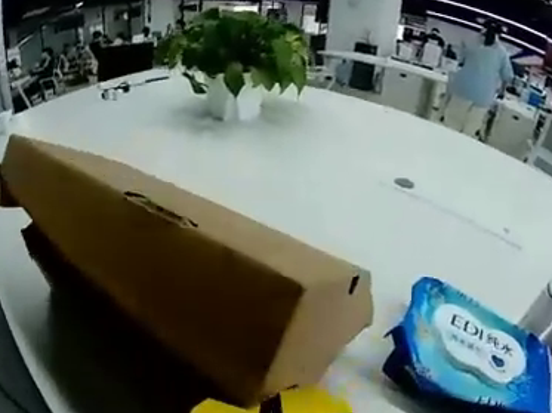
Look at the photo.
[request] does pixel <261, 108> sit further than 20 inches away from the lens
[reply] yes
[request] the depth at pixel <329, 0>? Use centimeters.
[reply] 488.0 centimeters or so.
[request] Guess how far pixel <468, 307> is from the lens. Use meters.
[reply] Looks like 0.253 meters.
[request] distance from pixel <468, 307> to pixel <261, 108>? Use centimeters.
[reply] Roughly 75.4 centimeters in a straight line.
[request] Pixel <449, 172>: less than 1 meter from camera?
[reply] yes
